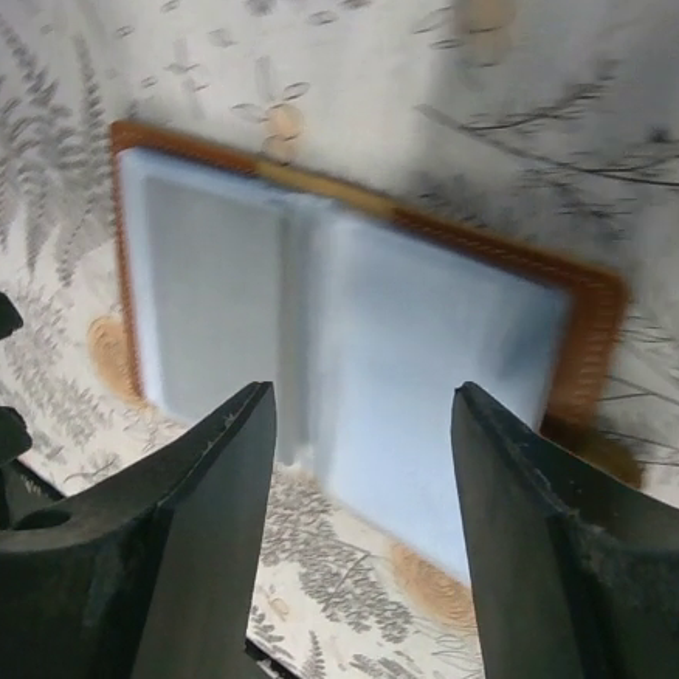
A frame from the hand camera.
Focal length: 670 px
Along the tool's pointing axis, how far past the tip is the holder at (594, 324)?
12 millimeters.

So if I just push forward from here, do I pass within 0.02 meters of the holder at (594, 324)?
No.

